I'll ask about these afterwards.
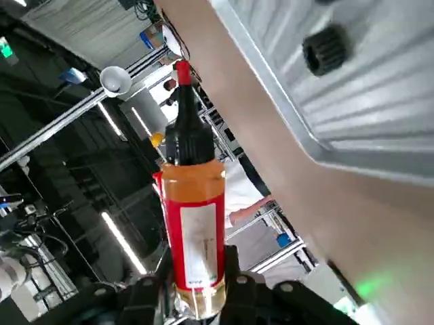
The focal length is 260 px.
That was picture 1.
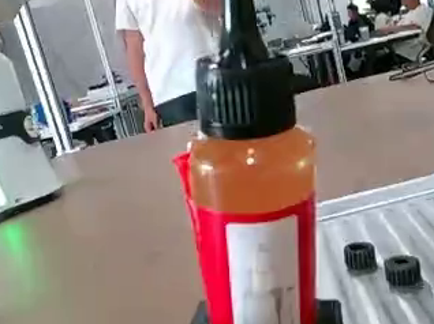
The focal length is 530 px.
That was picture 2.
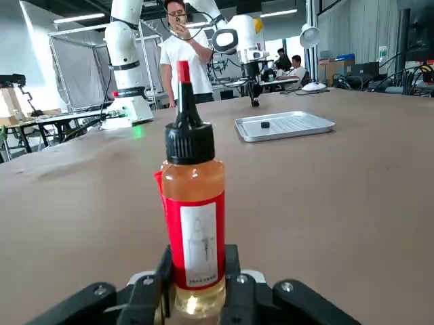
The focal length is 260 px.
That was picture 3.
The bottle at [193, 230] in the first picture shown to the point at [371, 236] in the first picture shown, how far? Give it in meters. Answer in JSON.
{"value_m": 0.222}
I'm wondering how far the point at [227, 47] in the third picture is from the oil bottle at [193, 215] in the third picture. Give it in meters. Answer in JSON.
{"value_m": 0.922}
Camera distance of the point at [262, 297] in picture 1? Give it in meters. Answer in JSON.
{"value_m": 0.103}
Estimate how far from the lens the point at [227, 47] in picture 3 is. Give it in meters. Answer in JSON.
{"value_m": 0.928}
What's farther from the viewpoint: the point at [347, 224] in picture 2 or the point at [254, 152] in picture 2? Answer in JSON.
{"value": "point at [347, 224] in picture 2"}
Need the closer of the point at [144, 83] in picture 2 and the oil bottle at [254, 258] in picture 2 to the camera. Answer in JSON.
{"value": "oil bottle at [254, 258] in picture 2"}
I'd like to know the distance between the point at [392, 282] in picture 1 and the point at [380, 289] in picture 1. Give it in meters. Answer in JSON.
{"value_m": 0.089}
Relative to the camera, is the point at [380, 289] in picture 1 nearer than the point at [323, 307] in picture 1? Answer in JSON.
{"value": false}
